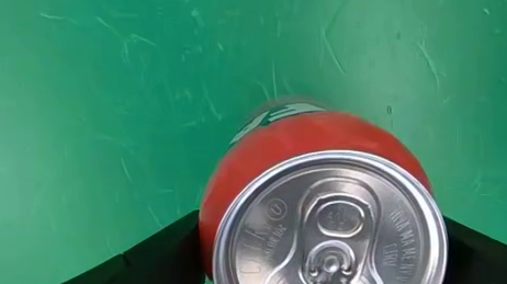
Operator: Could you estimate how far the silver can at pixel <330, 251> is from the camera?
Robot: approximately 0.076 meters
